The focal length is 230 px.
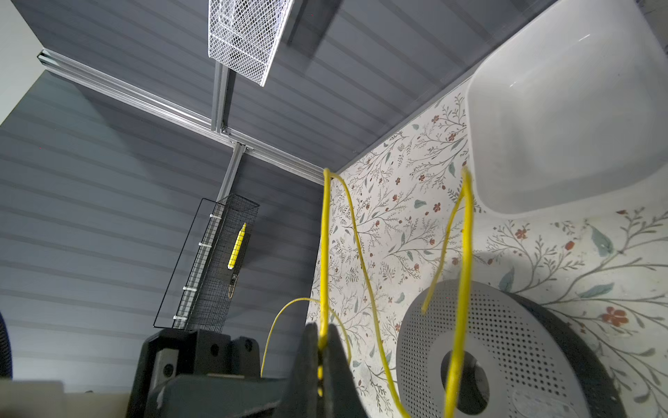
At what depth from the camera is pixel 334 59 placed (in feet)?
1.728

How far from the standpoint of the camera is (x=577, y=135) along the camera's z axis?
10.88 inches

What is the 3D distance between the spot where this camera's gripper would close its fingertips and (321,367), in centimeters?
2.1

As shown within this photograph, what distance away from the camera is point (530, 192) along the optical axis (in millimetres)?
302

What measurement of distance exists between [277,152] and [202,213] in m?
0.338

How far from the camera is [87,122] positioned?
2.257 feet

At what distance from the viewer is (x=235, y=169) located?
2.723ft

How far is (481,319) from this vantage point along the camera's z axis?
0.254 metres

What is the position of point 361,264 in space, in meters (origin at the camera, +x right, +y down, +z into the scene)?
(0.099, 0.145, 0.593)

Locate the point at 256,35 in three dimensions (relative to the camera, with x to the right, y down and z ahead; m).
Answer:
(-0.103, -0.247, 0.366)

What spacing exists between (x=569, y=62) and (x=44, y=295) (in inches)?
43.32

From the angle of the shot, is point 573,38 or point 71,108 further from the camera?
point 71,108

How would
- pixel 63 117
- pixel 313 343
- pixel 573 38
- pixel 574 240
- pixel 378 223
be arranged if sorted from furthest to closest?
pixel 63 117 > pixel 378 223 > pixel 573 38 > pixel 574 240 > pixel 313 343

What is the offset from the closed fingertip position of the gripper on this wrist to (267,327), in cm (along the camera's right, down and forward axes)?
(-17.9, 33.3, 68.0)

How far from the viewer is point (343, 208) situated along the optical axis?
78.2 cm

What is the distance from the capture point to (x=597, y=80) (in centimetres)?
27.4

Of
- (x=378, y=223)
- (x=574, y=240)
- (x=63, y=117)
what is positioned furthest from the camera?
(x=63, y=117)

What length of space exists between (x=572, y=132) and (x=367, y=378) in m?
0.489

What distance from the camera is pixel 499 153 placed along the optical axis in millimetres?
345

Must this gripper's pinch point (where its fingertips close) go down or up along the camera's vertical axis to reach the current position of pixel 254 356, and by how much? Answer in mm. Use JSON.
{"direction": "down", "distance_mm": 48}

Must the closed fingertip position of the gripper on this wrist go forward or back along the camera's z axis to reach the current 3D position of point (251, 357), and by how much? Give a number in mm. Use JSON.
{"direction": "forward", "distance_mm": 64}

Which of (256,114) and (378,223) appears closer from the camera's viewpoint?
(378,223)

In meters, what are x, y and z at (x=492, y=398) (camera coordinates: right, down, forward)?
(0.164, 0.175, 0.224)

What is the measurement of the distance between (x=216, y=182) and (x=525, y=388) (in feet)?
2.756

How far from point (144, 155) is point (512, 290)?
938 mm

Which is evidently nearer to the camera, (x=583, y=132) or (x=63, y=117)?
(x=583, y=132)

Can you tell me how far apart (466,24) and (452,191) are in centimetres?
28.3
